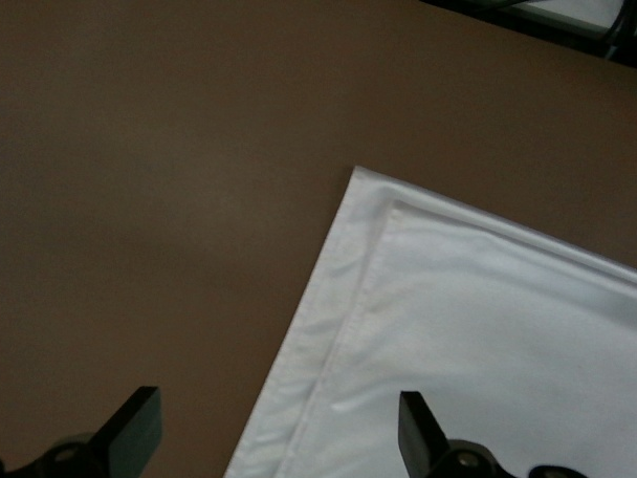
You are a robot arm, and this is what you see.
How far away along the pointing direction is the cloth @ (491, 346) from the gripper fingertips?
About 175 millimeters, forward only.
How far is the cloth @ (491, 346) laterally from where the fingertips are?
My estimate is 167 millimeters right.
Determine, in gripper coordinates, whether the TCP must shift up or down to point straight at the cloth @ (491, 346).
The gripper should go down.
